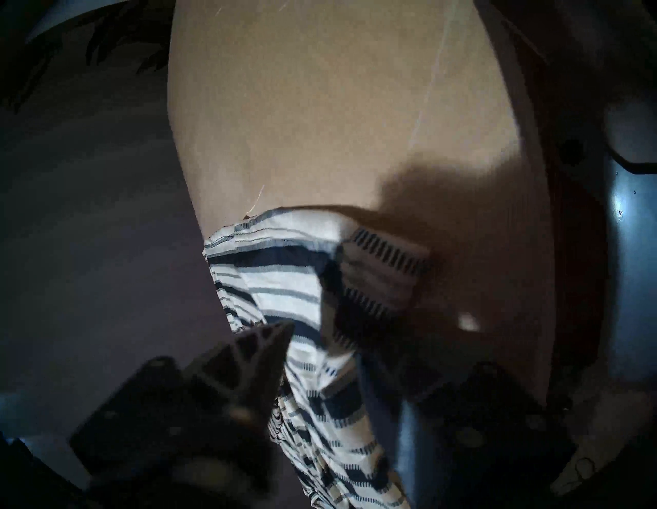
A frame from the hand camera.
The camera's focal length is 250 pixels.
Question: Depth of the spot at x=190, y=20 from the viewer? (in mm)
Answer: 193 millimetres.

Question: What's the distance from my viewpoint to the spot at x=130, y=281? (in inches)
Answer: 34.1 inches.

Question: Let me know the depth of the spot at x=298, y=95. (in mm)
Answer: 100 millimetres.

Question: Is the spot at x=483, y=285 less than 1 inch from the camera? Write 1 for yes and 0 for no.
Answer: 0

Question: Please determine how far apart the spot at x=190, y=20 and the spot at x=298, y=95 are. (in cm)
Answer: 22.1 centimetres.

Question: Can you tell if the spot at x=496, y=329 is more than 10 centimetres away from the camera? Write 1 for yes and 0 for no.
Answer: 0

